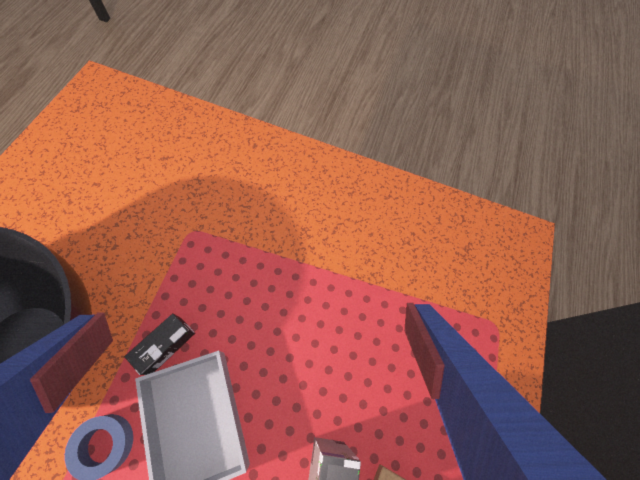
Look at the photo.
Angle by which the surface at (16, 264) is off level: 56°
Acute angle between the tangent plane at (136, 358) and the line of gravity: 90°
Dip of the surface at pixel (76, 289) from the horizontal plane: 87°
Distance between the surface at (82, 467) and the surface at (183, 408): 9.6 centimetres
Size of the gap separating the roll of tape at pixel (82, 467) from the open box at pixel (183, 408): 2.2 centimetres
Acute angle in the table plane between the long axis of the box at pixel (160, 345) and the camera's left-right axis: 47°
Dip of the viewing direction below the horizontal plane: 67°
